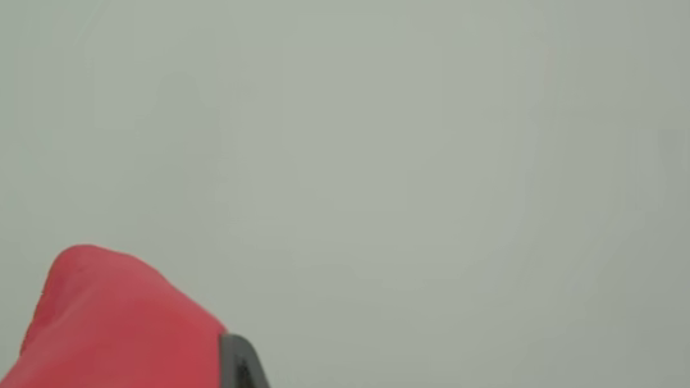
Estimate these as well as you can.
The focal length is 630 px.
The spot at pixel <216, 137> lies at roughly 62.7 cm from the camera.
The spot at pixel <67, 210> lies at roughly 66.4 cm from the camera.
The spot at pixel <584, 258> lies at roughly 58.9 cm from the camera.
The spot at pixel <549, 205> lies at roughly 58.8 cm from the camera.
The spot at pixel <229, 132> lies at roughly 62.4 cm from the camera.
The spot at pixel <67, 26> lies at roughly 63.5 cm from the camera.
